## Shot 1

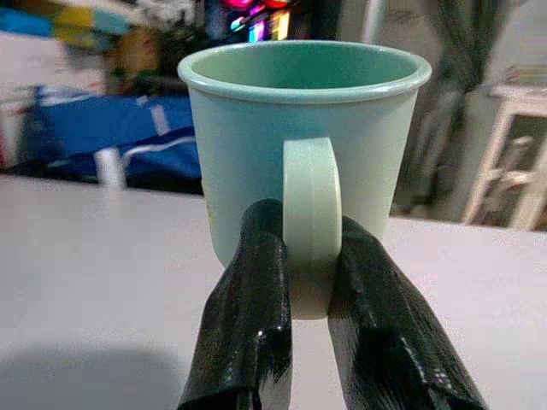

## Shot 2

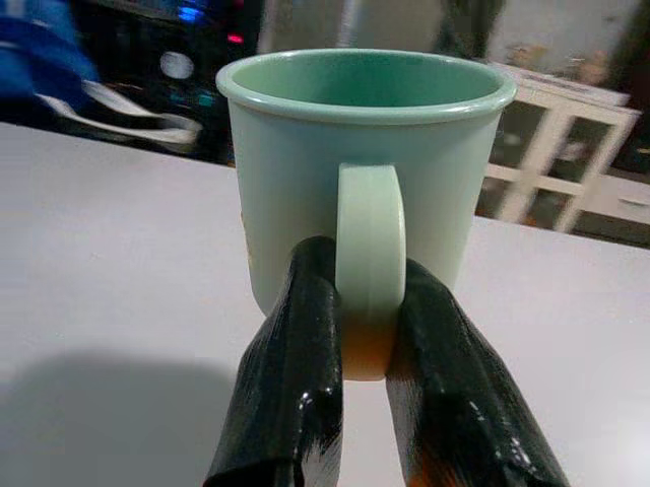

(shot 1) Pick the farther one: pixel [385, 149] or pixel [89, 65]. Pixel [89, 65].
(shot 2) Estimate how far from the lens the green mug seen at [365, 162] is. 9.7 cm.
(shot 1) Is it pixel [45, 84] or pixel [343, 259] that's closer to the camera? Pixel [343, 259].
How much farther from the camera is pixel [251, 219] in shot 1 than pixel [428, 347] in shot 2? 2.3 cm.
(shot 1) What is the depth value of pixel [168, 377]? 23.5 cm.
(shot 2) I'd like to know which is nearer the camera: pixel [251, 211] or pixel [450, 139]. Pixel [450, 139].
